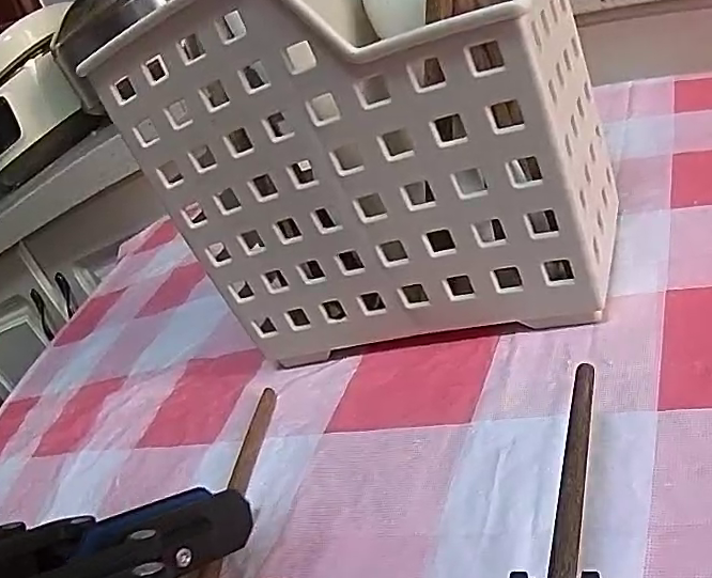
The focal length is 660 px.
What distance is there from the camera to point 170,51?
198 mm

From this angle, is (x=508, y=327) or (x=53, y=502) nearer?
(x=508, y=327)

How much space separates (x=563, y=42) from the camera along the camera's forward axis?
0.190 meters

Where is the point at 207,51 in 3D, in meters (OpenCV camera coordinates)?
(-0.049, -0.074, 0.194)

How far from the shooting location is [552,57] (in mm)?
174

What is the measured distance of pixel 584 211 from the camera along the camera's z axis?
188mm

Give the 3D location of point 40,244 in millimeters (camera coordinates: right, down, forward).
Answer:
(-386, -72, 736)

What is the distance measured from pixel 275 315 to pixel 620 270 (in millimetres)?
130

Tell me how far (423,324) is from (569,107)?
0.089m

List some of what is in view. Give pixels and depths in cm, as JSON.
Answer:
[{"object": "light chopstick", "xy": [251, 438], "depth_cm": 24.3}, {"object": "basket", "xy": [378, 199], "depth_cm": 20.7}, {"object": "dark chopstick", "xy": [572, 465], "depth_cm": 15.6}]

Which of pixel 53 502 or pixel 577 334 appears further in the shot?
pixel 53 502

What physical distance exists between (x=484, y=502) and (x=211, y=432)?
13.6cm

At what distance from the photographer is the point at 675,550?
0.126 metres

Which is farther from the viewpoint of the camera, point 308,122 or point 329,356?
point 329,356

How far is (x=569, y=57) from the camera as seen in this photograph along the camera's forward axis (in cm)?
19.5

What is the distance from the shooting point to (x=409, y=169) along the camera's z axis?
0.638 feet

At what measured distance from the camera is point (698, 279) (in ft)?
0.661

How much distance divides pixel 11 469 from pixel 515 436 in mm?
316
